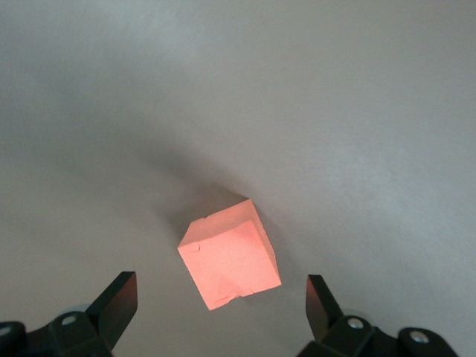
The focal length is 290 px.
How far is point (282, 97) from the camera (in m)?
0.248
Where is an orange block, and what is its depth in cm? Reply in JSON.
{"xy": [229, 253], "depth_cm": 21.4}
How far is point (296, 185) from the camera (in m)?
0.261
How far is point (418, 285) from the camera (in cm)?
27.4
